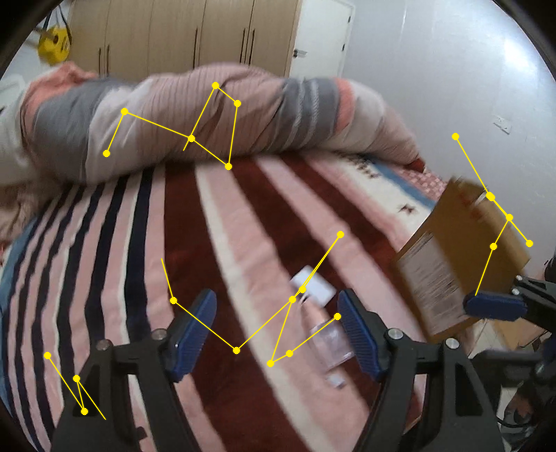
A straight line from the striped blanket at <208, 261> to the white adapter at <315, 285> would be 14.4 centimeters long.
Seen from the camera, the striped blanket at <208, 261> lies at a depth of 28.0 centimeters.
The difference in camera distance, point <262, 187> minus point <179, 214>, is 7.9 centimeters.
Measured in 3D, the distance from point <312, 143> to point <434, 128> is 182.1 centimeters.
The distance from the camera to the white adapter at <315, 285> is 26.0 centimeters.
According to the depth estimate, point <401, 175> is 58.7 centimeters from the camera.
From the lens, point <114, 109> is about 28.2 centimeters away.
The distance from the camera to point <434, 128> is 142.0 centimeters.
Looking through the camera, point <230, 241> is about 30.9 centimeters away.
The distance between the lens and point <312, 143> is 52.8 centimeters.
